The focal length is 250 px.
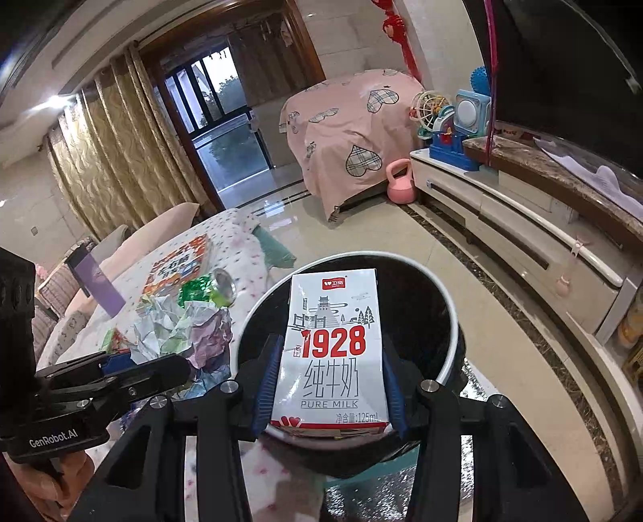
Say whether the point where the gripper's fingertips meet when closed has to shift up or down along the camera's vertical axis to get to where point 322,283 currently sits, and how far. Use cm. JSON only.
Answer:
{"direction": "up", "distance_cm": 3.2}

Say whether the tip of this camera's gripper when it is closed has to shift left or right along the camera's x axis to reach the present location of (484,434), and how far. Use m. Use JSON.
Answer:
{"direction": "right", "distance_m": 0.049}

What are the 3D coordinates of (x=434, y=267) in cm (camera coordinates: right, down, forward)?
(43.8, -3.2, 94.4)

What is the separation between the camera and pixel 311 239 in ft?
4.64

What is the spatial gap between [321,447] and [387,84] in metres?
1.62

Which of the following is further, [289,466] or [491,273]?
[491,273]

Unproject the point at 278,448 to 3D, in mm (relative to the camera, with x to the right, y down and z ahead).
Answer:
(-39, 141, 163)

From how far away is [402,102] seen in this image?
1.06m

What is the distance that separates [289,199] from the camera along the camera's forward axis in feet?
6.81

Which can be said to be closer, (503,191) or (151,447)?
(151,447)

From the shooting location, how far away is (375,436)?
12.7 cm

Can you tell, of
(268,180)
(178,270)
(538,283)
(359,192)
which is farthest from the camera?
(268,180)

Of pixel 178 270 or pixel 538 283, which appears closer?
pixel 178 270

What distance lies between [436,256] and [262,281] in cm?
83.4

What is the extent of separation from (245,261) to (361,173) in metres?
1.10

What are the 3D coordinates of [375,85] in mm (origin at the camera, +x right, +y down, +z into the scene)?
(294, -1157, 1159)

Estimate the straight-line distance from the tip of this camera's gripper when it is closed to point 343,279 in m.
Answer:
0.04

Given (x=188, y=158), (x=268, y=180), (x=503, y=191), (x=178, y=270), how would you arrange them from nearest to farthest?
(x=178, y=270) < (x=503, y=191) < (x=188, y=158) < (x=268, y=180)

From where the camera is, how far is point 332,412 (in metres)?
0.09

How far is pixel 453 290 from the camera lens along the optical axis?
82.4 cm

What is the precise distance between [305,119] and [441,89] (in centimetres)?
94.3

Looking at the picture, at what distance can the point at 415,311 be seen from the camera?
0.23 m

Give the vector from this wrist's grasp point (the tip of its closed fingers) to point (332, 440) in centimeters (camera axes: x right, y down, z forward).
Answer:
(0.3, 6.9, 0.3)

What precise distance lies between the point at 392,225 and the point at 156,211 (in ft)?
7.28

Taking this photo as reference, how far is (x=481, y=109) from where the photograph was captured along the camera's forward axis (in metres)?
0.69

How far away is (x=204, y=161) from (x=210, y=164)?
11.8cm

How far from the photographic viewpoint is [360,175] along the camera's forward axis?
1.32 meters
